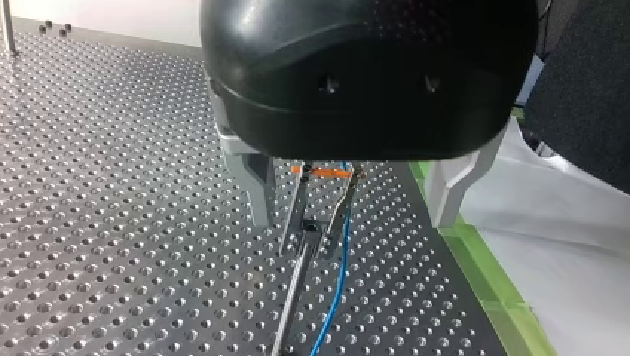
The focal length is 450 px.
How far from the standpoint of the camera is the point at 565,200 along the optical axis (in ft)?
2.18

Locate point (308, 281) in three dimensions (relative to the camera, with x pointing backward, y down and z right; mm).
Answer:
(-393, 78, -10)

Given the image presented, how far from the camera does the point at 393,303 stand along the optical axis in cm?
39.3

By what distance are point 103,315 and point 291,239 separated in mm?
166

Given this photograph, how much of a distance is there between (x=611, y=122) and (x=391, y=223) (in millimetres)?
493

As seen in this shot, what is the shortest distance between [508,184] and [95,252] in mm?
546

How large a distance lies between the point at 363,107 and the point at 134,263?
1.110 feet

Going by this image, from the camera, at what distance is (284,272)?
395 millimetres

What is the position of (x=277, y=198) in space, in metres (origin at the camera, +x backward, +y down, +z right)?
(-0.484, 0.006, -0.046)

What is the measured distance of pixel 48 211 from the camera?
0.39m

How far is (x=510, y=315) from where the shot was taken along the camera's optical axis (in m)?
0.41

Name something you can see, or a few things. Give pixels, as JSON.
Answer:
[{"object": "blue cable", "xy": [342, 267]}]

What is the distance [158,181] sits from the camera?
463 millimetres

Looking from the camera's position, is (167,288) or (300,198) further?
(167,288)

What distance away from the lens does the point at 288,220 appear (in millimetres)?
243

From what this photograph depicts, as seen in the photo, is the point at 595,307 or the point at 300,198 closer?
the point at 300,198

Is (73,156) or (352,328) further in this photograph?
(73,156)

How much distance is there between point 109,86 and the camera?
61.2cm
